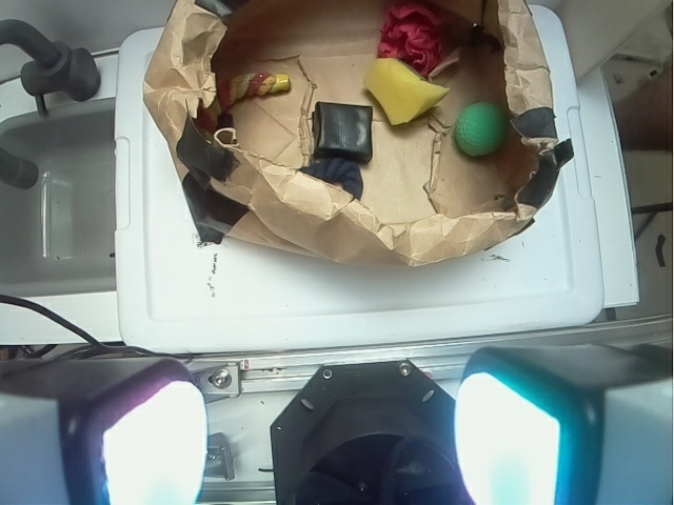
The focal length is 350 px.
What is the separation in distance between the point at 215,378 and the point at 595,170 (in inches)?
15.04

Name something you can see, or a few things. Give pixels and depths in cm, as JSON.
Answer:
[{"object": "green sponge", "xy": [481, 128], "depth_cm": 26.8}]

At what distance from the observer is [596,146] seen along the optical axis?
0.956 feet

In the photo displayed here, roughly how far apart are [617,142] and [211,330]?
40.1 cm

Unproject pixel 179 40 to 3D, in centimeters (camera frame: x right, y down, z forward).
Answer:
(-8.7, -13.4, 20.5)

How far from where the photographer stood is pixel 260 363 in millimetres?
298

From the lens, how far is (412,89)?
0.271 metres

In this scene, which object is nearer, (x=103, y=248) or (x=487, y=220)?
(x=487, y=220)

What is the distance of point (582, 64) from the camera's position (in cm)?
27.5

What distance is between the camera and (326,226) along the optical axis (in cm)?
18.7

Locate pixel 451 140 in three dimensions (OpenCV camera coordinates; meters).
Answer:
(0.113, -0.101, 0.296)

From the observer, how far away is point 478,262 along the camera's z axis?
291mm

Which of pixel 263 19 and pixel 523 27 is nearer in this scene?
pixel 523 27

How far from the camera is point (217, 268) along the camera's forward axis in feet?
0.990

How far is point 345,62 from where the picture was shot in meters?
0.307

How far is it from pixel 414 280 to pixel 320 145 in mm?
136

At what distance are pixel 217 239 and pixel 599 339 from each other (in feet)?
1.139
